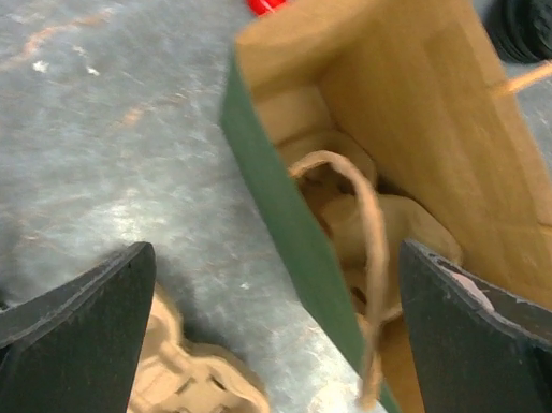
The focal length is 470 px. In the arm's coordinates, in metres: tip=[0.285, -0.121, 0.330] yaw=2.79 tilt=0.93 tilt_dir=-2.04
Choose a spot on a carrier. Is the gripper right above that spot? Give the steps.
Carrier: at (352, 225)
Going straight down, the gripper lands at: (226, 223)
Offset right in the picture ≈ 0.097 m
Offset up in the picture ≈ 0.000 m
Picture right, in the arm's axes = (cos(yaw), sin(yaw)) = (cos(2.79), sin(2.79)) = (-0.939, 0.344)
Picture up, in the arm's axes = (-sin(yaw), cos(yaw)) = (-0.344, -0.939)
Move = offset right × picture right + offset up × picture up = 0.097 × (-0.939, 0.344) + 0.000 × (-0.344, -0.939) = (-0.091, 0.033) m
New position = tip + move = (0.285, -0.121) + (-0.091, 0.033) = (0.194, -0.088) m
Length of the move = √((-0.091)² + 0.033²) = 0.097 m
Lined up (within 0.02 m)? 0.097 ≥ 0.02, so no
